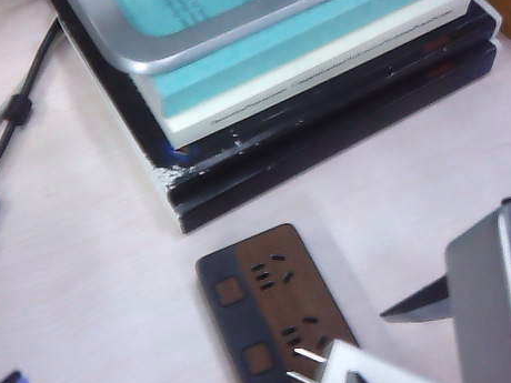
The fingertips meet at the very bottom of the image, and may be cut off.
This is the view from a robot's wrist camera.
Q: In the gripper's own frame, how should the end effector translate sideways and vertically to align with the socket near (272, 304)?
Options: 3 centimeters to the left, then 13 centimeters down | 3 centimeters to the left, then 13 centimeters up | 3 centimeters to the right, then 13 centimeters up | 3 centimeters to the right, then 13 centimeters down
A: 3 centimeters to the right, then 13 centimeters down
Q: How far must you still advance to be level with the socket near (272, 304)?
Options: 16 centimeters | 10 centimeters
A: 16 centimeters
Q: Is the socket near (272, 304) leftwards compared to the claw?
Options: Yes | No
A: No
